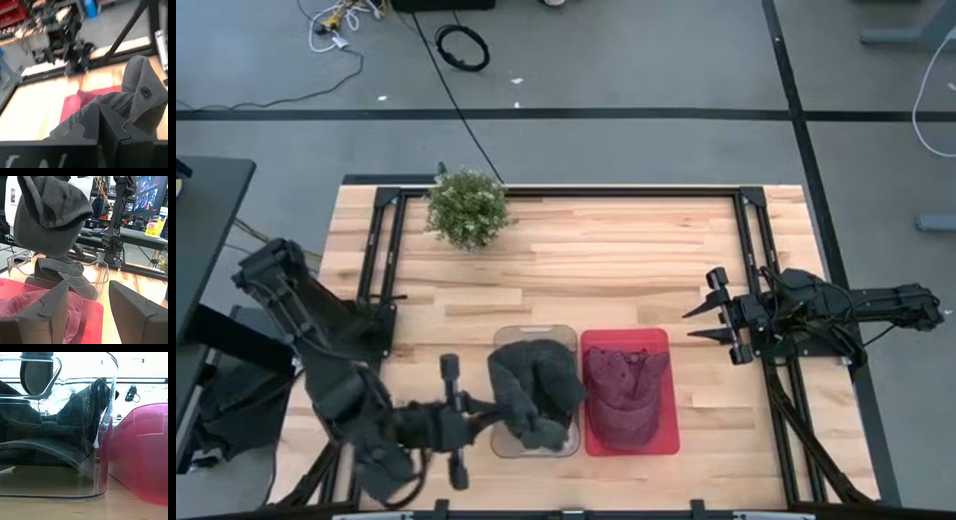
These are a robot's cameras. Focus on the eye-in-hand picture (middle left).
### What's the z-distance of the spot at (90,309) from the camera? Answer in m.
about 0.316 m

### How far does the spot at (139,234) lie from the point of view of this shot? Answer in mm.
about 1104 mm

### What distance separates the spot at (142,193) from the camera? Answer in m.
about 1.247 m

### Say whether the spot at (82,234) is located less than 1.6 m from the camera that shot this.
yes

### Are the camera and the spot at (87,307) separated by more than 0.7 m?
no

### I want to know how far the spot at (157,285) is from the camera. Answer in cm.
about 67.1 cm

